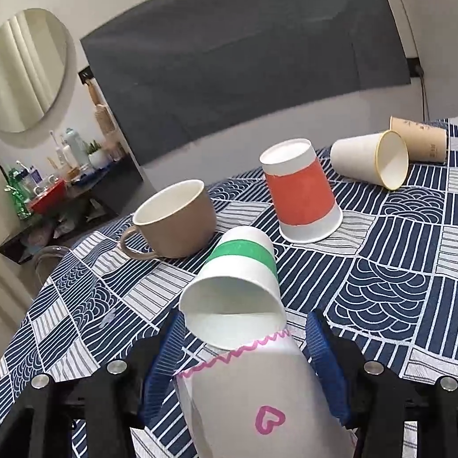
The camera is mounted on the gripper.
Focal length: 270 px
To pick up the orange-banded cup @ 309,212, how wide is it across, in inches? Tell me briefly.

I'd estimate 2.3 inches.

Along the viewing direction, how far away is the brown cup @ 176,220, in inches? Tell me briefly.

The camera is 11.5 inches from the brown cup @ 176,220.

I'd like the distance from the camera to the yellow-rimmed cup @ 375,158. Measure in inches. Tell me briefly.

It's 10.7 inches away.

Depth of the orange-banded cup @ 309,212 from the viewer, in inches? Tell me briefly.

Close to 10.3 inches.

